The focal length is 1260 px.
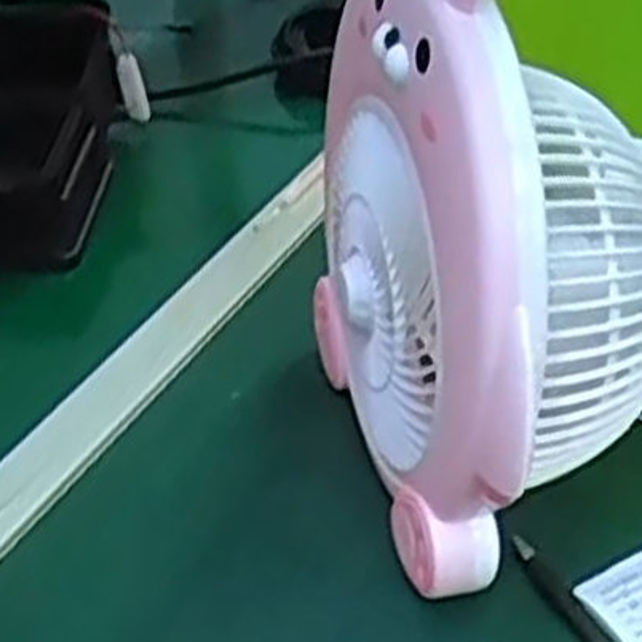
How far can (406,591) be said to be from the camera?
1.991ft

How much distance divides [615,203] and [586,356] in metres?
0.07

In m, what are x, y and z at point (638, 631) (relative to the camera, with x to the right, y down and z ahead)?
(0.150, 0.148, 0.582)

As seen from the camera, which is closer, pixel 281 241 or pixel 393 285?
pixel 393 285

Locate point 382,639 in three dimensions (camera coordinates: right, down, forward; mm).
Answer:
(29, 150, 587)

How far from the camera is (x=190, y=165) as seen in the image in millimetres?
1074

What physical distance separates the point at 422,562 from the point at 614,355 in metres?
0.14

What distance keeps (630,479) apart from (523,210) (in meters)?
0.24

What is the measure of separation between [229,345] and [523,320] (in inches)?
11.11

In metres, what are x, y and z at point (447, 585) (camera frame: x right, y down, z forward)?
(0.060, 0.125, 0.586)

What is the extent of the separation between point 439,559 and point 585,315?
136 millimetres

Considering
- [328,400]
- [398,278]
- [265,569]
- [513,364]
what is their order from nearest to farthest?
[513,364] < [398,278] < [265,569] < [328,400]

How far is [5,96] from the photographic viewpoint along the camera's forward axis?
98.0cm

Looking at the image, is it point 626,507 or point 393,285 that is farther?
point 626,507

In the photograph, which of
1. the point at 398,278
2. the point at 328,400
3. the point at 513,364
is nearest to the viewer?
the point at 513,364

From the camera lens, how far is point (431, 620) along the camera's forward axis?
1.953ft

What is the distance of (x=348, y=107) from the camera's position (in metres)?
0.64

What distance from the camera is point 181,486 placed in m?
0.68

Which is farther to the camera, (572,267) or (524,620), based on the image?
(524,620)

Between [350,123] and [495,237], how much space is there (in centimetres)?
17.0

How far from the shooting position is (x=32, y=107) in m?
0.98

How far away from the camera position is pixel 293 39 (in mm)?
1061

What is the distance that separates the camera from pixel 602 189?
546mm
